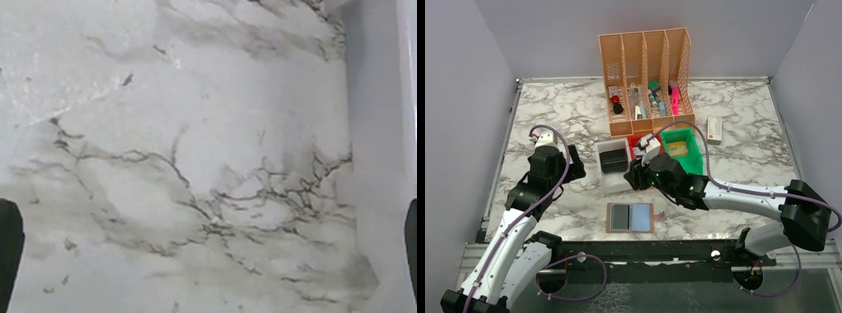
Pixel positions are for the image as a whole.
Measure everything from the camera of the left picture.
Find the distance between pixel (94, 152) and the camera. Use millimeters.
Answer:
Roughly 290 mm.
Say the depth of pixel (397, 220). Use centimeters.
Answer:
Roughly 24.6 cm.
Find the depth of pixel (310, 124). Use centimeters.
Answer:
Roughly 30.8 cm.
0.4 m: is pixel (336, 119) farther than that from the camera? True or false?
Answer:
False.
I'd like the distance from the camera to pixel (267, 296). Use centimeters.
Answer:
Roughly 30.3 cm.
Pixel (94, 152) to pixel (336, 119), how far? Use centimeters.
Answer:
Roughly 11.2 cm.
